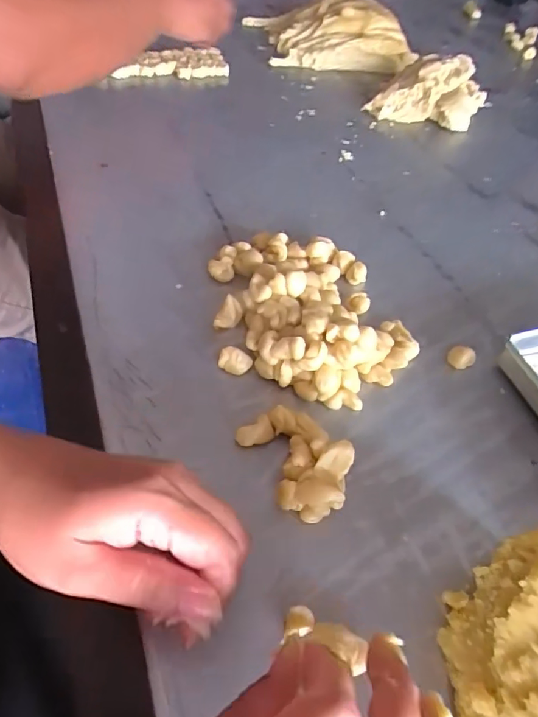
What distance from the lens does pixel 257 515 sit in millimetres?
308

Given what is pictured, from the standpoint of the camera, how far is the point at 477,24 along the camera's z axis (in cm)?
96.3

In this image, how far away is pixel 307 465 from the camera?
306 millimetres

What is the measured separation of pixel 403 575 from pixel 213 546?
0.135 metres

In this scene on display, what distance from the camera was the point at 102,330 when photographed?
1.294 ft

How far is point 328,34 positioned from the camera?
0.808 metres

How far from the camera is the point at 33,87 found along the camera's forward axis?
1.730 feet

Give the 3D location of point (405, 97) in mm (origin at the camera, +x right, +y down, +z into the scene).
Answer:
(189, -362, 672)

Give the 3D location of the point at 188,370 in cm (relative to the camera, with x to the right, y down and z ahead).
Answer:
(-6.4, 1.0, 38.2)

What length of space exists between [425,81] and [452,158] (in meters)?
0.131

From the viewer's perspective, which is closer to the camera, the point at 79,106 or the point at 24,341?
the point at 79,106

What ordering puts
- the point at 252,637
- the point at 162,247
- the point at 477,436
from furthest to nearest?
the point at 162,247 > the point at 477,436 > the point at 252,637

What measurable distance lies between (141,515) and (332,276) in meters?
0.285

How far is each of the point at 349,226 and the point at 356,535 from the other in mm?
332

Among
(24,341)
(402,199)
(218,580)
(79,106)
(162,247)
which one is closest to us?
(218,580)

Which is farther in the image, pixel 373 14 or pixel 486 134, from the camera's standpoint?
pixel 373 14

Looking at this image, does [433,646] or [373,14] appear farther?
[373,14]

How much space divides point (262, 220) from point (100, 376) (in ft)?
0.886

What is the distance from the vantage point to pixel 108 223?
1.623 ft

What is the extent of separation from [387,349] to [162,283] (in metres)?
0.209

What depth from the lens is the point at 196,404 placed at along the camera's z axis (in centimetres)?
36.0

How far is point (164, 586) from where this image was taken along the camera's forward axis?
0.217m

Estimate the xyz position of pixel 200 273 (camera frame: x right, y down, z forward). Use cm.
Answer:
(-6.4, -7.9, 45.2)
